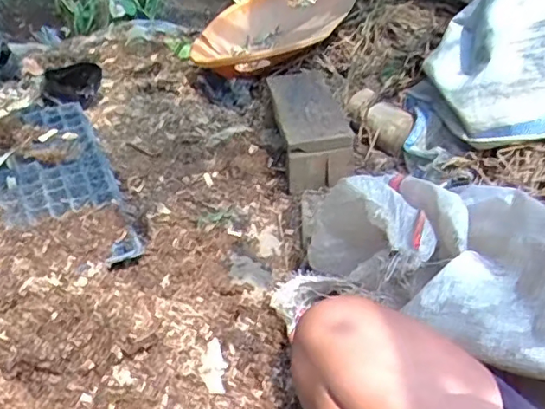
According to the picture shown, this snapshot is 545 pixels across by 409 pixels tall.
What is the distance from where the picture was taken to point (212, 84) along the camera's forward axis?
1.404m

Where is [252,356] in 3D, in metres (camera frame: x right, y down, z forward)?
(-0.027, 0.200, 0.748)

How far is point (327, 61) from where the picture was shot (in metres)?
1.276

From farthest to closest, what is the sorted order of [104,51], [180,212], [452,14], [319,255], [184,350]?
[104,51] > [452,14] > [180,212] > [319,255] > [184,350]

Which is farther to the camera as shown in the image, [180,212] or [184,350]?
[180,212]

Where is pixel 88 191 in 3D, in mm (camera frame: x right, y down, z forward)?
(-334, -23, 1033)

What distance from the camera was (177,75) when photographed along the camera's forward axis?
147.5 centimetres

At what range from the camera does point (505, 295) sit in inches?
26.73

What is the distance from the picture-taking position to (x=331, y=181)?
112.1 centimetres

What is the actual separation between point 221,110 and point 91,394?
91.0 centimetres

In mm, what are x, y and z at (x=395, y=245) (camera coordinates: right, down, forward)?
(163, 54, 752)

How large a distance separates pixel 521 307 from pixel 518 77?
53.5 centimetres

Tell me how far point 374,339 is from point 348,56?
34.63 inches

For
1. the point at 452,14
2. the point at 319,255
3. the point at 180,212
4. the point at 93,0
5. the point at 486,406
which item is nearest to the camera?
the point at 486,406

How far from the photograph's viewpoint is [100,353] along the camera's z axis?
1.862 ft

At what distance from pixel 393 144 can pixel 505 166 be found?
0.776 feet

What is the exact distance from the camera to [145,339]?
24.95 inches

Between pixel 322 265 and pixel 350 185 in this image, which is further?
pixel 322 265

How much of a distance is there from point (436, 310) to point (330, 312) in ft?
0.482

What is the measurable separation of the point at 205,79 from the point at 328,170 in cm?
49.3

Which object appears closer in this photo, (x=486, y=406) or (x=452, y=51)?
(x=486, y=406)

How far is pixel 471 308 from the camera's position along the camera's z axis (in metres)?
0.647

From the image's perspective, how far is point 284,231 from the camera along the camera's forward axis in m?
1.048
